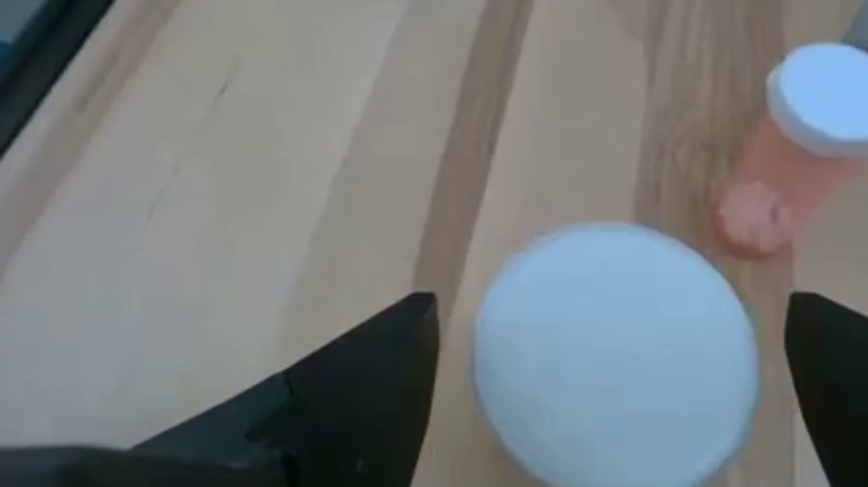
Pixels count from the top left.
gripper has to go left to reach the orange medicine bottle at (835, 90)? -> Nope.
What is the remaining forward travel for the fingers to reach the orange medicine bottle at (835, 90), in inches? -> ~1.5 inches.
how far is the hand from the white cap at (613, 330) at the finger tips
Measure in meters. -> ~0.008 meters.
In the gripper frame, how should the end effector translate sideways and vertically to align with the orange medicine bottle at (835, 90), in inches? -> 2.0 inches right and 1.2 inches up.
